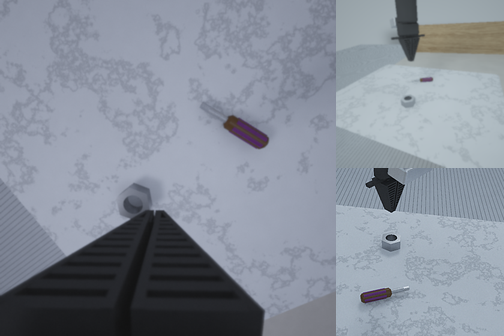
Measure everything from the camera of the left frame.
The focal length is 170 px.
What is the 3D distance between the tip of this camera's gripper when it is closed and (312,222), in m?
0.231

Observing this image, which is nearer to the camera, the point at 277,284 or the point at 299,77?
the point at 299,77

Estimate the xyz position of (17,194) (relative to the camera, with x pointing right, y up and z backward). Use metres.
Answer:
(-0.209, -0.037, -0.232)

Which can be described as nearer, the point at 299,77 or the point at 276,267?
the point at 299,77

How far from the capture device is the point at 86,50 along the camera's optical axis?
0.618 ft

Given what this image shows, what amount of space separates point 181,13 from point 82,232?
297 millimetres

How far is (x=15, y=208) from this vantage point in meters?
1.094

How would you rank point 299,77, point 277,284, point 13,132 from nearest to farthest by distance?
point 299,77
point 13,132
point 277,284

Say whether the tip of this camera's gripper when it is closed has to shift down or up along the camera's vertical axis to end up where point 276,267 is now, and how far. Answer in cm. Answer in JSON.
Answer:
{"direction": "down", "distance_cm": 10.6}

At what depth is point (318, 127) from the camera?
0.629ft

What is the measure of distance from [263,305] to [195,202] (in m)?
0.192

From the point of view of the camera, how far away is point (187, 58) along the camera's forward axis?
0.184 metres

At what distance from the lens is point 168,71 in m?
0.188

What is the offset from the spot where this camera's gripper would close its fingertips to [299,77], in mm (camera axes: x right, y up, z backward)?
(151, 132, -84)

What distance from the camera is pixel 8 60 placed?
19.5 centimetres

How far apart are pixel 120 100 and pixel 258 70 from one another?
15.9 centimetres

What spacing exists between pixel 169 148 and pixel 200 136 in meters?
0.039

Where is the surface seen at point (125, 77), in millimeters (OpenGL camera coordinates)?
(-50, 105, -192)

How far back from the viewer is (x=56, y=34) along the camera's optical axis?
0.187 metres

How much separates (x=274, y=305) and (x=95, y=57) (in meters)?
0.412

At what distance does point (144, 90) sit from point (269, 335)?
1.315 feet

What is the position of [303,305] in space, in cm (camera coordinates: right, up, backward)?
(19.8, -20.1, -24.3)

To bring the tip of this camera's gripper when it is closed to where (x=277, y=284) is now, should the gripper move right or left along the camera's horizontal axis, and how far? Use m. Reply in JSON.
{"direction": "right", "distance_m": 0.165}

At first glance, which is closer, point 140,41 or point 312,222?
point 140,41

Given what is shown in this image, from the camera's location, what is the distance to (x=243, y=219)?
0.220 meters

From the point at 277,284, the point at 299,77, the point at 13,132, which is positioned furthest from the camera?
the point at 277,284

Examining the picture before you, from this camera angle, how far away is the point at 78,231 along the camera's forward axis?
238 millimetres
